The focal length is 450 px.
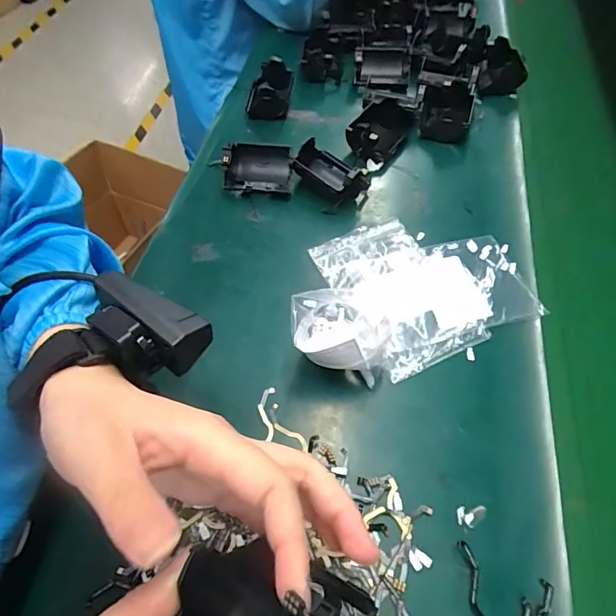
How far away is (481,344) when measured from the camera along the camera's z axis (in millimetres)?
373

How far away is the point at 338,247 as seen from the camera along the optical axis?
0.431 meters

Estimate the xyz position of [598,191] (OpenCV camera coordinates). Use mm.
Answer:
(338, -136, 527)

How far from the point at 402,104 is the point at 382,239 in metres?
0.206

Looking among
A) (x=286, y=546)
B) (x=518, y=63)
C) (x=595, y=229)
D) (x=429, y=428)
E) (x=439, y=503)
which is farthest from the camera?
(x=518, y=63)

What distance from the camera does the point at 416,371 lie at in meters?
0.362

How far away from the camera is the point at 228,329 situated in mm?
390

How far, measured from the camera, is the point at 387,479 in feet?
1.018

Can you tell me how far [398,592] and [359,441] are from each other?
0.095 meters

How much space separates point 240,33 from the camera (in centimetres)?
76.8

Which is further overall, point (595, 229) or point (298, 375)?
point (595, 229)

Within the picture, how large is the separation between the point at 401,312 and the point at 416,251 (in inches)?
3.08

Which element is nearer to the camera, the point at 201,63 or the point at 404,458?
the point at 404,458

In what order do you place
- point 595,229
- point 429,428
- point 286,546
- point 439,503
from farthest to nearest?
point 595,229 > point 429,428 > point 439,503 > point 286,546

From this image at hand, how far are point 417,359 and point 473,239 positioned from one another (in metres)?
0.143

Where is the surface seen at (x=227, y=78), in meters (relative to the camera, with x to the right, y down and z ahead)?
(-0.149, -0.423, 0.835)

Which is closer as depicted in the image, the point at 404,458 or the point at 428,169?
the point at 404,458

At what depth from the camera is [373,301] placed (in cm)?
39.5

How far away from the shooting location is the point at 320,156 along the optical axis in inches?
19.68

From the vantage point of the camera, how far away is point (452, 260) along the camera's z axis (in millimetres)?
423

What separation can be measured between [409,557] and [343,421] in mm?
99

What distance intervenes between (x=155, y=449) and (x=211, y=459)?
0.079ft

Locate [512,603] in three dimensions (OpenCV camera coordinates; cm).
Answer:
(12.3, 17.8, 27.2)
